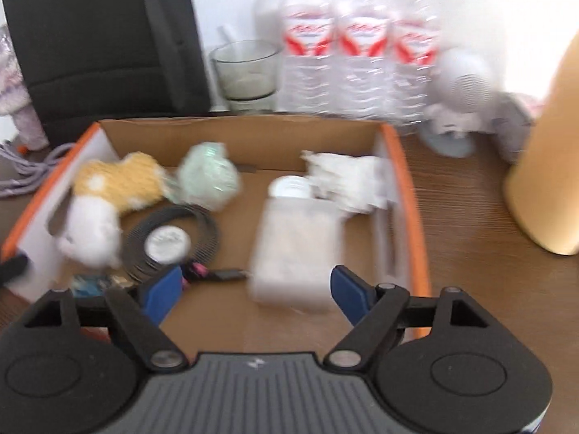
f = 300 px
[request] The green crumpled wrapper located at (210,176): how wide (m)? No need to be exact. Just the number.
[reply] 0.06
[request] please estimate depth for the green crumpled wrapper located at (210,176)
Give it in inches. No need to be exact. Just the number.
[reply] 10
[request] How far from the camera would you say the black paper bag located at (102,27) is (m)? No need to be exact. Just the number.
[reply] 0.26
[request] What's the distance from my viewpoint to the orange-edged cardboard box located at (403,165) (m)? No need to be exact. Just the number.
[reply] 0.24
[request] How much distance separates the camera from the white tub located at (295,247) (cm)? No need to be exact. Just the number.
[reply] 23
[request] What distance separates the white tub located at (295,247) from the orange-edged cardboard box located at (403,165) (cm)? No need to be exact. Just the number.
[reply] 12
